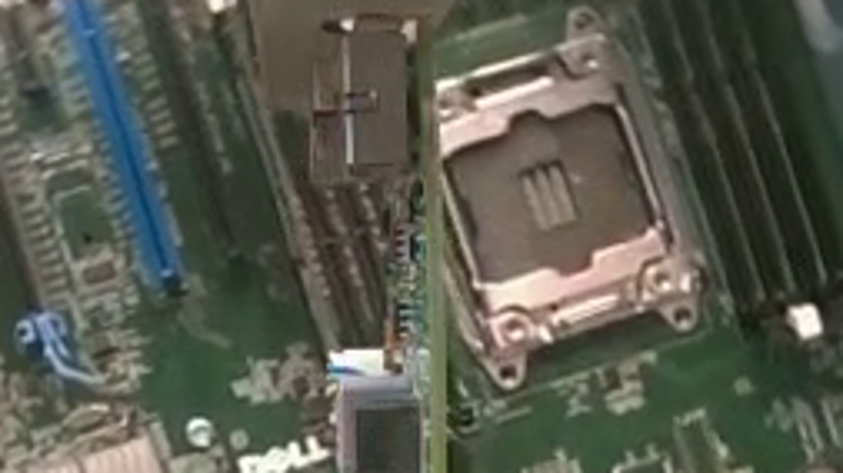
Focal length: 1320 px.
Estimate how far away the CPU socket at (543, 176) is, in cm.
39.6
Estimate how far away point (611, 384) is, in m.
0.395
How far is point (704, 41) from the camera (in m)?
0.397
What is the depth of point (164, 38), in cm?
38.9
